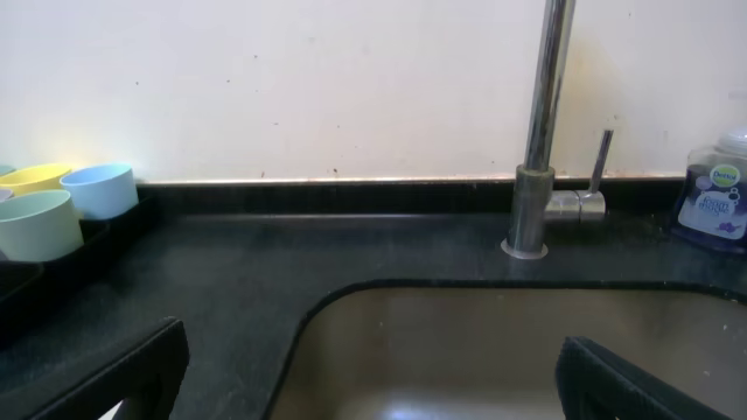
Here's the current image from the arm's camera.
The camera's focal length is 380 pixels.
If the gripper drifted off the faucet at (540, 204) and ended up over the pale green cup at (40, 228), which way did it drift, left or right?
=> left
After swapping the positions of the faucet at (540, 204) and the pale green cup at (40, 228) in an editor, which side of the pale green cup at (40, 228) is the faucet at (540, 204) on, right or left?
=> left
